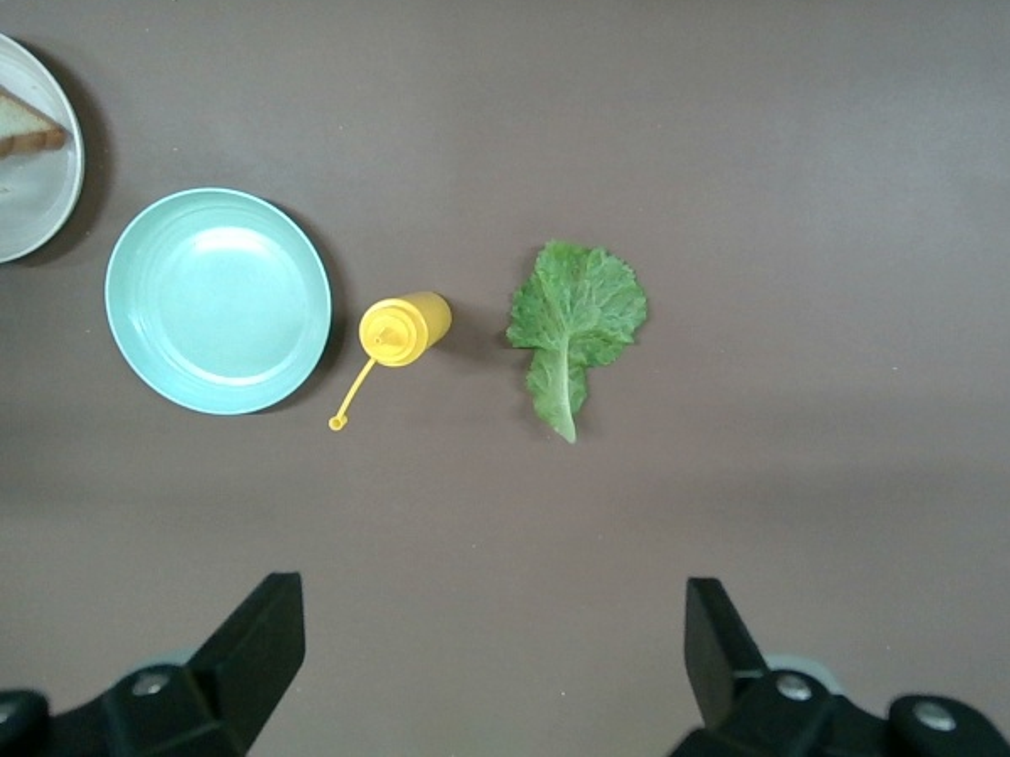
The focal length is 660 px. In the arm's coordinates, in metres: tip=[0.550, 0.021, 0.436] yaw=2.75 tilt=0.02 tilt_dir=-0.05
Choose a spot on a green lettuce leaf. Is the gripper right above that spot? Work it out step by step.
Green lettuce leaf: pixel (579, 311)
Going straight down, the gripper lands at: (534, 364)
Offset right in the image ≈ 0.040 m
Offset up in the image ≈ 0.047 m
Image right, in the arm's axes = (cos(yaw), sin(yaw)) = (cos(2.75), sin(2.75)) = (-0.924, 0.382)
Image up, in the arm's axes = (-sin(yaw), cos(yaw)) = (-0.382, -0.924)
Move = offset right * image right + offset up * image up = 0.040 * (-0.924, 0.382) + 0.047 * (-0.382, -0.924) = (-0.055, -0.028) m
Goal = tip + move = (0.550, 0.021) + (-0.055, -0.028) = (0.495, -0.007) m
Length of the move = sqrt((-0.055)^2 + (-0.028)^2) = 0.062 m
Lined up (within 0.02 m)? 0.062 >= 0.02, so no
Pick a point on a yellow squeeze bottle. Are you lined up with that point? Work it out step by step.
Yellow squeeze bottle: pixel (402, 326)
Going straight down, the gripper lands at: (534, 364)
Offset right in the image ≈ -0.086 m
Offset up in the image ≈ 0.046 m
Image right, in the arm's axes = (cos(yaw), sin(yaw)) = (cos(2.75), sin(2.75)) = (-0.924, 0.382)
Image up, in the arm's axes = (-sin(yaw), cos(yaw)) = (-0.382, -0.924)
Move = offset right * image right + offset up * image up = -0.086 * (-0.924, 0.382) + 0.046 * (-0.382, -0.924) = (0.062, -0.075) m
Goal = tip + move = (0.550, 0.021) + (0.062, -0.075) = (0.612, -0.054) m
Length of the move = sqrt(0.062^2 + (-0.075)^2) = 0.097 m
Lined up (within 0.02 m)? 0.097 >= 0.02, so no
